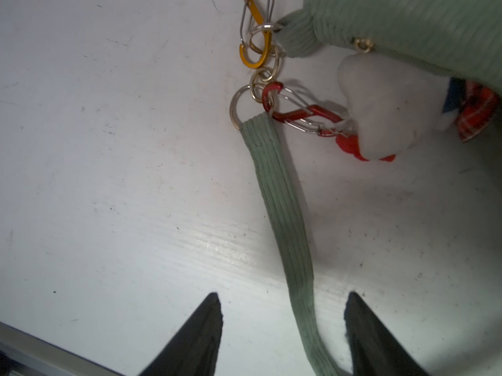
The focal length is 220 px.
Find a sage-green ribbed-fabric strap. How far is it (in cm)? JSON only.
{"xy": [258, 132], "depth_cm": 13.6}
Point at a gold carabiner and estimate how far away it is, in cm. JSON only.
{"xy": [250, 3], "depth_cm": 13.2}
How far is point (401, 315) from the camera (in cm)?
14.0
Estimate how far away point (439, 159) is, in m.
0.135
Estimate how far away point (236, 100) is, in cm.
14.2
